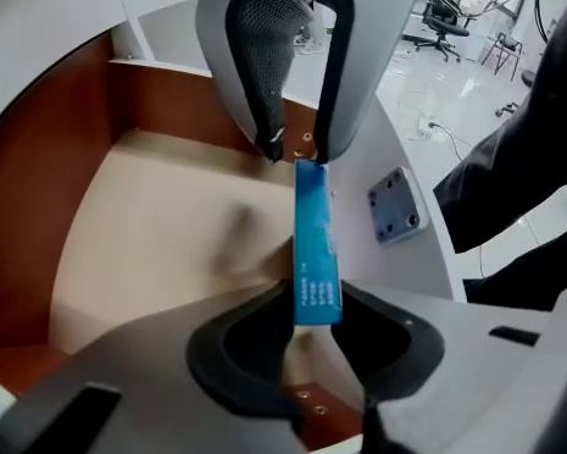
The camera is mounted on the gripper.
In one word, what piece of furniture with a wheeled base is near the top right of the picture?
Chair
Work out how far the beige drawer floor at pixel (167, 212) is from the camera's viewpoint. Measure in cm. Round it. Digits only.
15
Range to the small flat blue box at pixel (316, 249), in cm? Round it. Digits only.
9
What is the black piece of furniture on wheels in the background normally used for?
It is normally used for sitting on, such as at a desk.
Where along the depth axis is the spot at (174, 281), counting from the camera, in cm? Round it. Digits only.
14
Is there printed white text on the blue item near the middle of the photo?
Yes, there is white text printed on the blue item.
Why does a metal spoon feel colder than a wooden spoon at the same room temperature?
Metal conducts heat away from your hand faster than wood does.
